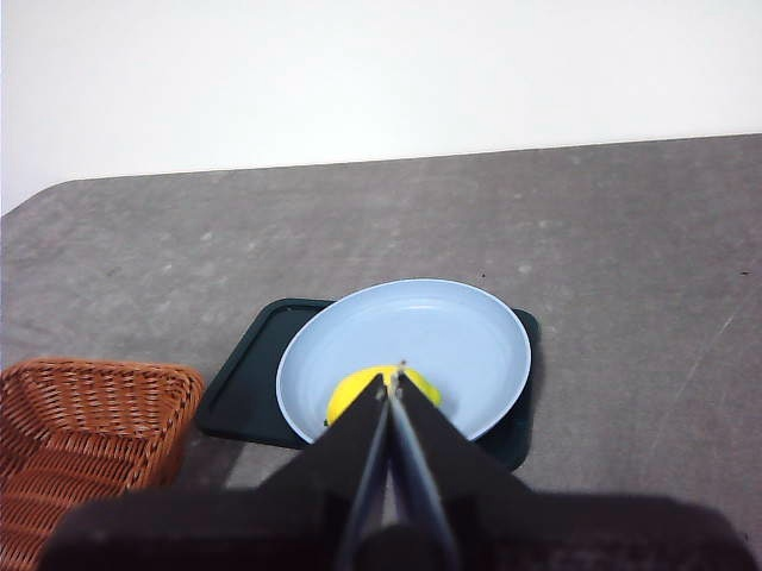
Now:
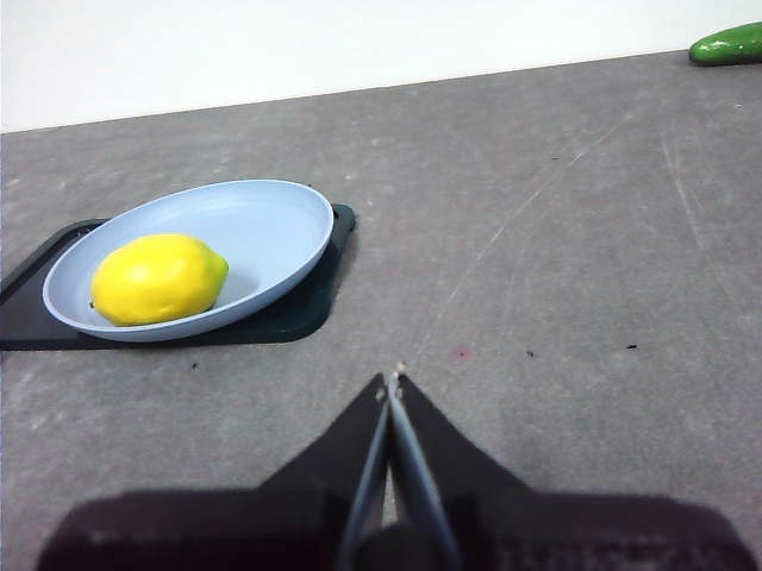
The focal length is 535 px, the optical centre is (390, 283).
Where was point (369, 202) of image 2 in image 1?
[548, 307]
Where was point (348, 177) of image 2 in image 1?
[521, 270]
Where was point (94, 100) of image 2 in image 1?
[267, 150]
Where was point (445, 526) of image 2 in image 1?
on the gripper
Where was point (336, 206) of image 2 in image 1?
[520, 314]
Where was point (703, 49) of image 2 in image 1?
out of view
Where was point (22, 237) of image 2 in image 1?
[228, 306]
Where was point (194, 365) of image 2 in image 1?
hidden
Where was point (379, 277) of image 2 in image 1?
[573, 408]
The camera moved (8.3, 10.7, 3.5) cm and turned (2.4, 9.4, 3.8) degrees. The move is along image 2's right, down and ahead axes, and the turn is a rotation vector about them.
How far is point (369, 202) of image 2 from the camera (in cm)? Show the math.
In image 1: (548, 307)
Lens distortion: small
Corrected for the turn = (548, 307) rotated by (-2.4, -9.4, -3.8) degrees = (458, 321)
Disparity in y = 321 - 202 = 119 px
Pixels from centre = 321 - 283 = 38 px
Depth = (focal length * move down - pixels from centre * move ahead) / disparity = (535 * 10.7 - 38 * 3.5) / 119 = (5724.5 - 133) / 119 = 5591.5 / 119 = 47.0 cm
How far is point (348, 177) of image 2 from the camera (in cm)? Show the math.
In image 1: (521, 270)
Lens distortion: small
Corrected for the turn = (521, 270) rotated by (-2.4, -9.4, -3.8) degrees = (430, 287)
Disparity in y = 287 - 177 = 110 px
Pixels from centre = 287 - 283 = 4 px
Depth = (focal length * move down - pixels from centre * move ahead) / disparity = (535 * 10.7 - 4 * 3.5) / 110 = (5724.5 - 14) / 110 = 5710.5 / 110 = 51.9 cm
